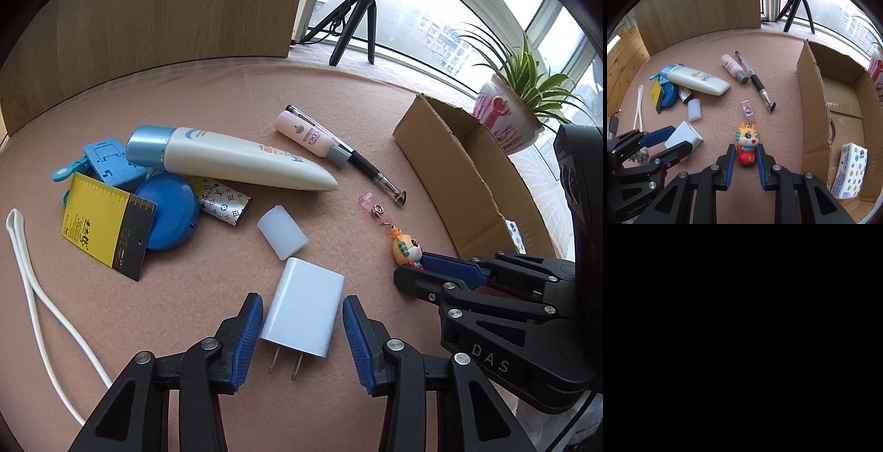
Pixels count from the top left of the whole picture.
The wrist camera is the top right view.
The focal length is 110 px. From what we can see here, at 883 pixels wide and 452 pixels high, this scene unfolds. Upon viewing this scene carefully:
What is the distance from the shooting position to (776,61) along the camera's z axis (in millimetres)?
176

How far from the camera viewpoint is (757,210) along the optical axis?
0.099m

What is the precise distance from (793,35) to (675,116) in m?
0.371

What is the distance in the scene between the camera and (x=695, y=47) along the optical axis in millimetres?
228

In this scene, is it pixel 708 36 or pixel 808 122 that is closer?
pixel 808 122

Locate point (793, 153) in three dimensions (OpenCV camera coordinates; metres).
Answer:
(0.060, 0.042, 0.121)

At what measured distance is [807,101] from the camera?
0.115 meters

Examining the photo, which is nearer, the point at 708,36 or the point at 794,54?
the point at 794,54

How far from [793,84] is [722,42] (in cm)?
20.5

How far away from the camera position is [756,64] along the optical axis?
0.175 metres

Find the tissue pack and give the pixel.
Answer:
(852,170)

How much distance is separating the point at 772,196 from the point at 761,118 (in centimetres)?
10.5

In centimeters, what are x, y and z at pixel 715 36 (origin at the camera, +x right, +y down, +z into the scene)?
(-9.1, -24.9, 23.9)

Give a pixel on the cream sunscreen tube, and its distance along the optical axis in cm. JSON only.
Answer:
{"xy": [698, 81], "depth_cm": 13.4}

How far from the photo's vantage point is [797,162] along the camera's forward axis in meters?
0.116

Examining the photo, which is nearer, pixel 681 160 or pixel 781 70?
pixel 681 160

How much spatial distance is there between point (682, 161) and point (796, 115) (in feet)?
0.570

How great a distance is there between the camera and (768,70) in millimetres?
168

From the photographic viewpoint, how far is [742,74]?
0.495 feet
